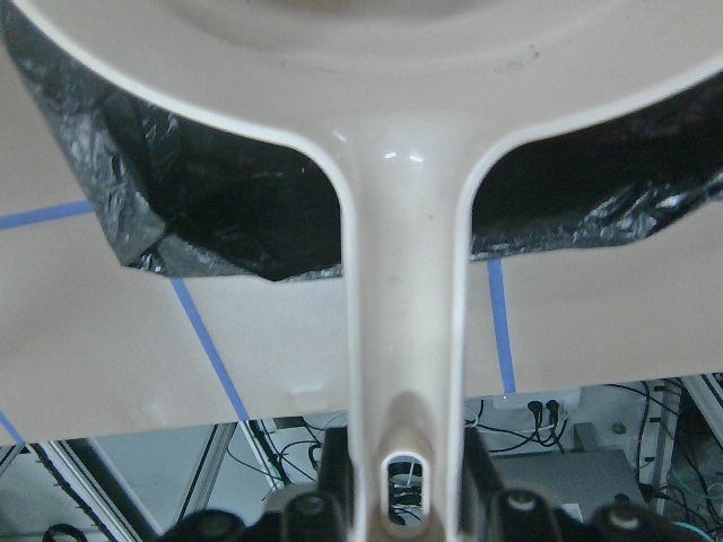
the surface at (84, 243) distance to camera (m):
0.386
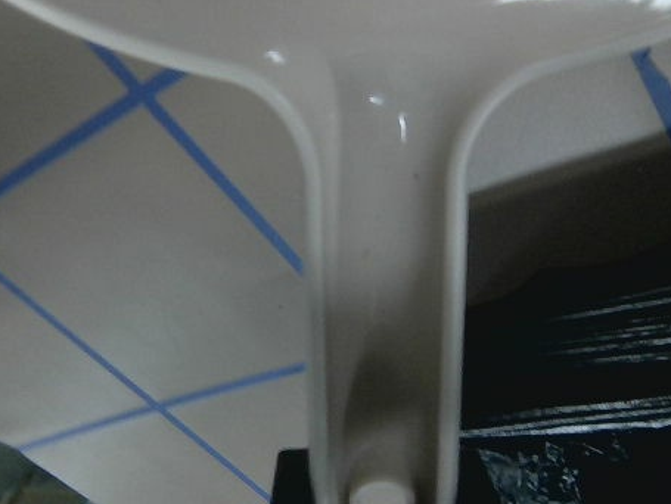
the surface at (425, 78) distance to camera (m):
0.148
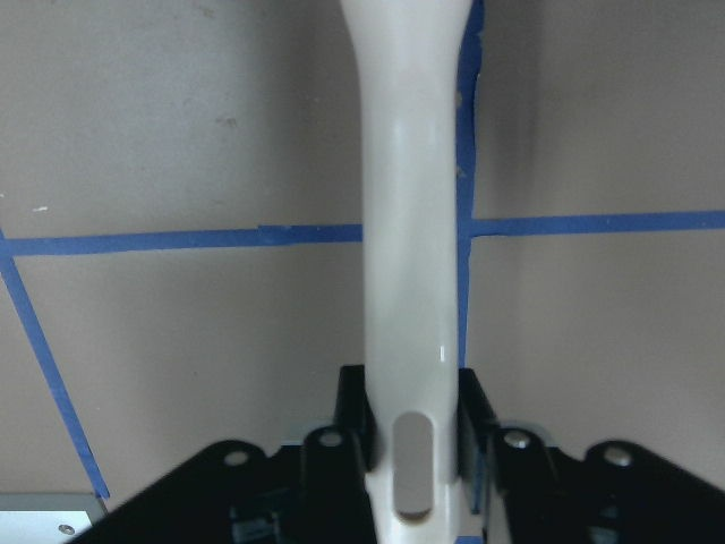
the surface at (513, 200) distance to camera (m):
0.257
